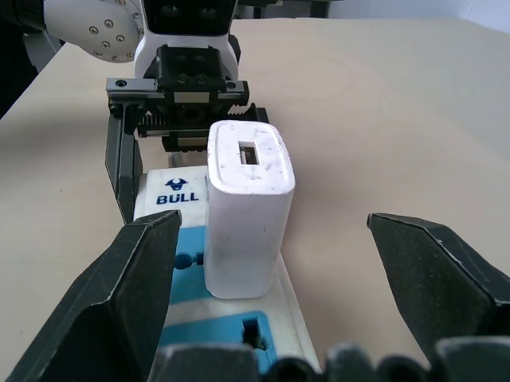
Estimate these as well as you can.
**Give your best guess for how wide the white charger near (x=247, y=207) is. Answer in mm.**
About 25 mm

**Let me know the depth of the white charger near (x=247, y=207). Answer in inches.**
About 3.6 in

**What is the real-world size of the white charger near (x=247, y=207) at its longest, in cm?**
About 6.4 cm

